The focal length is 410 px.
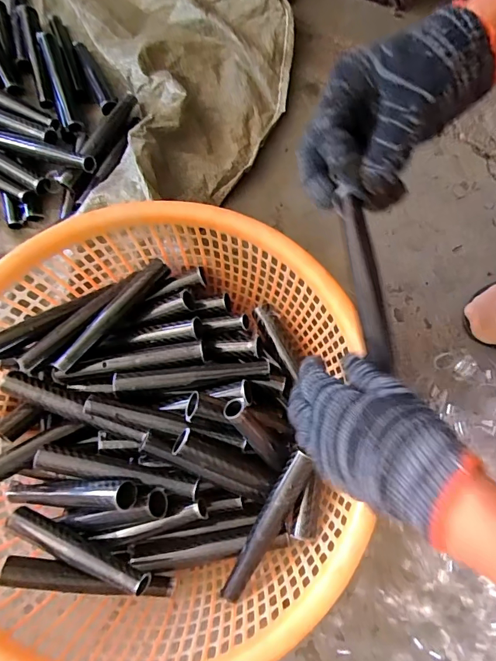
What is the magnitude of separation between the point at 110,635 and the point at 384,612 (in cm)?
26.2

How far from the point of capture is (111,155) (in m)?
0.53

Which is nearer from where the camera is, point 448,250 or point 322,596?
point 322,596

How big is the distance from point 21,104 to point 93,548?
522 mm

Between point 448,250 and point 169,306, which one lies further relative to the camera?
point 448,250

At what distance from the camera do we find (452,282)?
0.49 meters

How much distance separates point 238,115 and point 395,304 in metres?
0.32

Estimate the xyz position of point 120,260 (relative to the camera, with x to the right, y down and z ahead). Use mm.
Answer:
(-135, -76, 463)

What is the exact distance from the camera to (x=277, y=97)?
0.56 m

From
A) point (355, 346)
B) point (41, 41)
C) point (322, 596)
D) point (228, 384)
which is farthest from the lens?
point (41, 41)

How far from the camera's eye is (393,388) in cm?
26.4

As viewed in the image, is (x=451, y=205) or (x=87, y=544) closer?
(x=87, y=544)

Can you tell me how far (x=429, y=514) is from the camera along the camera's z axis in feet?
0.70

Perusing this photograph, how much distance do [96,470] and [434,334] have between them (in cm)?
39.1

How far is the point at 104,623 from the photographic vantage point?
0.39 meters

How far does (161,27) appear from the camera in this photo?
2.027ft

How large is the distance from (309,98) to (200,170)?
194 mm

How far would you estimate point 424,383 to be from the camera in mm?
462

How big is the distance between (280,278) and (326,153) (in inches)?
6.99

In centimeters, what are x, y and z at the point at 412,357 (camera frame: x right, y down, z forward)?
(19.6, 3.1, 47.5)

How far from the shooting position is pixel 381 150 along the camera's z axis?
24.1 cm

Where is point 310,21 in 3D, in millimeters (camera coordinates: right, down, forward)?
(94, -458, 596)

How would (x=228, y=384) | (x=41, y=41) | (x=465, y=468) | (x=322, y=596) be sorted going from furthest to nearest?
(x=41, y=41)
(x=228, y=384)
(x=322, y=596)
(x=465, y=468)
